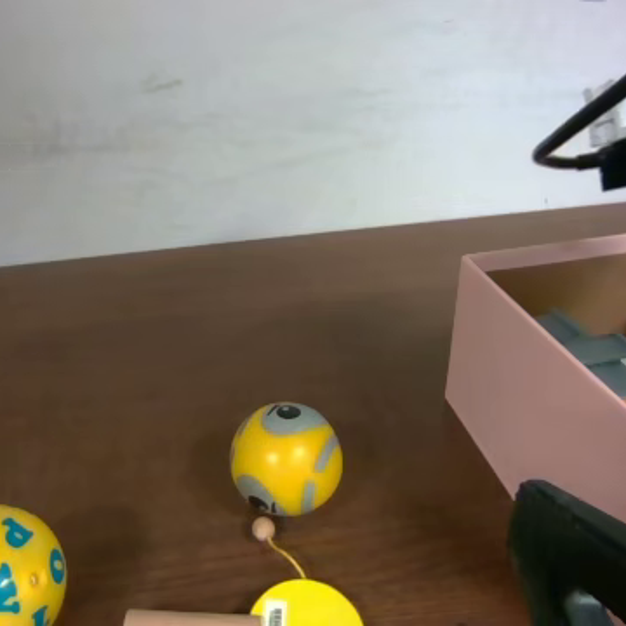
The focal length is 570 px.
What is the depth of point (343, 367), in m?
0.409
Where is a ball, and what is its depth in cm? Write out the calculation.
Location: (286, 451)
Edges: (286, 404), (286, 515)
Size in pixels = 515 - 404 = 111 px
Physical size: about 5.4 cm
Depth = focal length * physical size / size in pixels = 570 * 5.4 / 111 = 27.7 cm
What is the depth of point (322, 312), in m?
0.480
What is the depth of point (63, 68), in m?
0.529
